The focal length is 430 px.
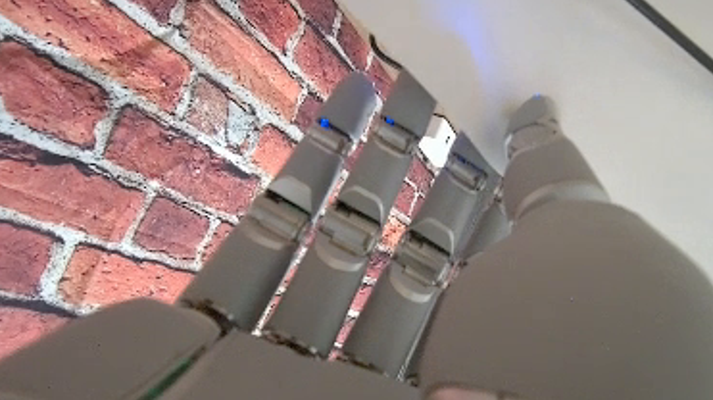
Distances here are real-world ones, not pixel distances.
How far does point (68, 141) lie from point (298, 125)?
0.276 metres

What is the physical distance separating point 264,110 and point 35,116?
237 millimetres

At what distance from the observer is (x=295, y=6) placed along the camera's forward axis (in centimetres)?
61.1

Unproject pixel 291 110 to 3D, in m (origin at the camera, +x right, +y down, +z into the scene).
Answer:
(-0.086, -0.111, 0.636)

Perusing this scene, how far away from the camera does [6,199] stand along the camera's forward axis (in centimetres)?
42.7

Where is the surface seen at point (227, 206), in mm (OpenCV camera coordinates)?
(-163, 11, 595)

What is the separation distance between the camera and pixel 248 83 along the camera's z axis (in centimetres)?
58.0

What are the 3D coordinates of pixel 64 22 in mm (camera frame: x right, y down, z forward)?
(-253, -141, 443)

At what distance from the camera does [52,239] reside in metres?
0.454

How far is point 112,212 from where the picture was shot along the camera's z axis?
1.588 feet

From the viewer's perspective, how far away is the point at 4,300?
43.5 centimetres

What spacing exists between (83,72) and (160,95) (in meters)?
0.067

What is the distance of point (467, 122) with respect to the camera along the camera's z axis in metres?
0.133

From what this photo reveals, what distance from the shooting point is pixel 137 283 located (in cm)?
51.7

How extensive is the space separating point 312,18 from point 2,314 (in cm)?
46.6

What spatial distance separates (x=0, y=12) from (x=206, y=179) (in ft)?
0.711

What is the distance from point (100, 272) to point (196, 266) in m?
0.109

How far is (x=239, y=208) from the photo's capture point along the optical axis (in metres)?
0.612
